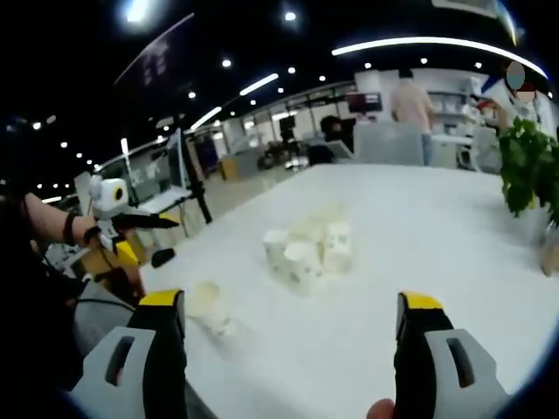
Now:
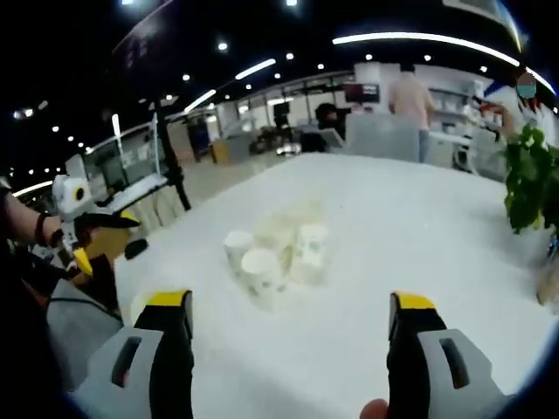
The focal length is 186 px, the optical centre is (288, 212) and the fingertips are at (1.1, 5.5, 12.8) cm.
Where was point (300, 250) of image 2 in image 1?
[331, 243]
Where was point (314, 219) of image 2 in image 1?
[338, 219]
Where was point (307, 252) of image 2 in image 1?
[337, 244]
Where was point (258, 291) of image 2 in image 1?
[299, 277]
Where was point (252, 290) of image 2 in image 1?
[294, 277]
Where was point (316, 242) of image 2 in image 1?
[343, 235]
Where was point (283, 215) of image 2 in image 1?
[311, 216]
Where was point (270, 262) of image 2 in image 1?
[309, 251]
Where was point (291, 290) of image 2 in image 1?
[324, 278]
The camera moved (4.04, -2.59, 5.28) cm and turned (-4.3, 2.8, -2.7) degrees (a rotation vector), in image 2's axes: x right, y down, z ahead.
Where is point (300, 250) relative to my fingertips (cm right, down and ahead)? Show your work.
Match in image 1: (331, 243)
Lens distortion: small
Corrected for the turn = (331, 243) rotated by (4.3, -2.8, 2.7) degrees = (320, 230)
Parallax in x = 320 - 300 = 20 px
Pixels from centre = 320 - 288 = 32 px
Depth = (focal length * move right - pixels from centre * move ahead) / parallax = (186 * 4.04 - 32 * 5.28) / 20 = (751.44 - 168.96) / 20 = 582.48 / 20 = 29.1 cm
Right of the camera: about 1.9 cm
Down from the camera: about 6.1 cm
From the fingertips = (right, down, depth) - fingertips = (1.9, 6.1, 29.1) - (1.1, 5.5, 12.8) = (0.8, 0.6, 16.3) cm
Between the fingers? no
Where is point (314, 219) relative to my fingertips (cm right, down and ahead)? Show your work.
Match in image 1: (338, 219)
Lens distortion: too large to triangulate
Depth: about 32.9 cm
Right of the camera = (x - centre x) * depth / focal length = (314 - 288) * 32.9 / 186 = 4.6 cm
Down from the camera = (y - centre y) * depth / focal length = (219 - 212) * 32.9 / 186 = 1.2 cm
From the fingertips = (right, down, depth) - fingertips = (4.6, 1.2, 32.9) - (1.1, 5.5, 12.8) = (3.5, -4.3, 20.1) cm
Between the fingers? no
